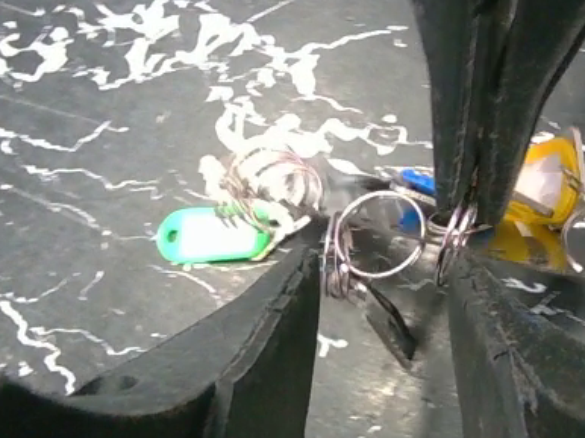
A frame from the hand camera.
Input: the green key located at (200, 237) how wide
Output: 2.2 centimetres
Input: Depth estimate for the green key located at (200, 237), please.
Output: 26.3 centimetres
